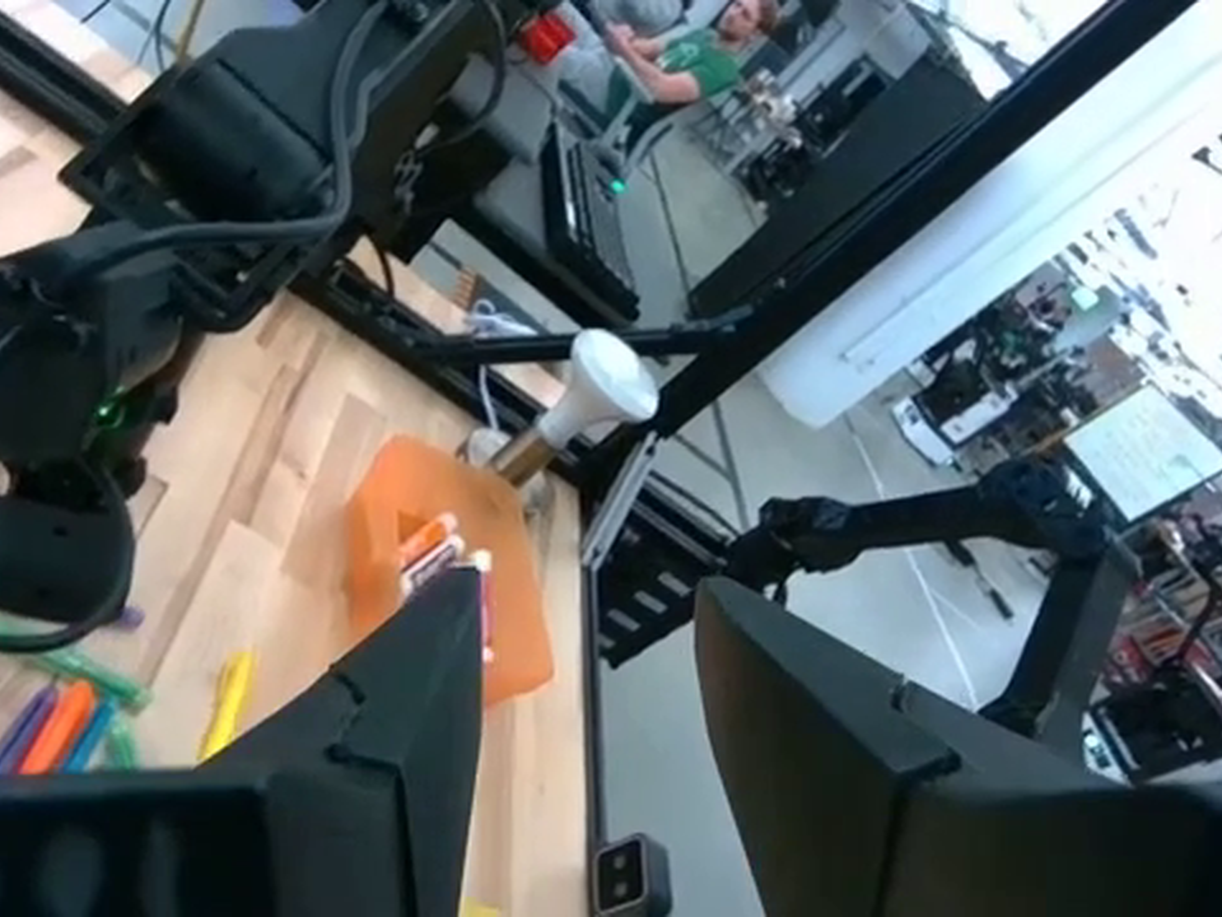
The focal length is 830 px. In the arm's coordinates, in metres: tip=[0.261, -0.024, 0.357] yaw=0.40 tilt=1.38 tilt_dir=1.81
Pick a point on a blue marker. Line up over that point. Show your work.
Blue marker: at (95, 729)
Going straight down, the gripper lands: below the picture
Gap right in the picture ≈ -0.006 m
Gap up in the picture ≈ 0.182 m
Picture right, in the arm's axes = (cos(yaw), sin(yaw)) = (cos(0.40), sin(0.40)) = (0.921, 0.389)
Picture up, in the arm's axes = (-sin(yaw), cos(yaw)) = (-0.389, 0.921)
Move = gap right * picture right + gap up * picture up = -0.006 * (0.921, 0.389) + 0.182 * (-0.389, 0.921) = (-0.076, 0.165) m
Target = tip + move = (0.261, -0.024) + (-0.076, 0.165) = (0.185, 0.141) m
Distance to move = sqrt((-0.076)^2 + 0.165^2) = 0.182 m
Lined up before the move (within 0.02 m)? 0.182 >= 0.02, so no
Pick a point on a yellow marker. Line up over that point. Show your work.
Yellow marker: at (238, 673)
Going straight down, the gripper lands: below the picture
Gap right in the picture ≈ 0.050 m
Gap up in the picture ≈ 0.245 m
Picture right, in the arm's axes = (cos(yaw), sin(yaw)) = (cos(0.40), sin(0.40)) = (0.921, 0.389)
Picture up, in the arm's axes = (-sin(yaw), cos(yaw)) = (-0.389, 0.921)
Move = gap right * picture right + gap up * picture up = 0.050 * (0.921, 0.389) + 0.245 * (-0.389, 0.921) = (-0.049, 0.245) m
Target = tip + move = (0.261, -0.024) + (-0.049, 0.245) = (0.212, 0.221) m
Distance to move = sqrt((-0.049)^2 + 0.245^2) = 0.250 m
Lined up before the move (within 0.02 m)? 0.250 >= 0.02, so no
